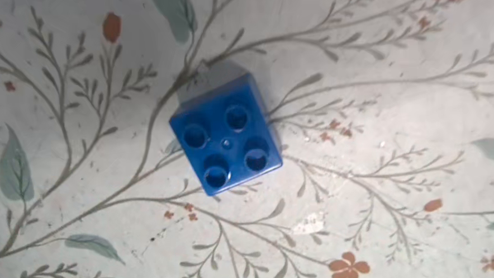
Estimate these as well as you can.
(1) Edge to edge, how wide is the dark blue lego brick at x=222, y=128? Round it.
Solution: around 3 centimeters
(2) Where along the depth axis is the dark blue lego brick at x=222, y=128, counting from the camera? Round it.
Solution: around 13 centimeters
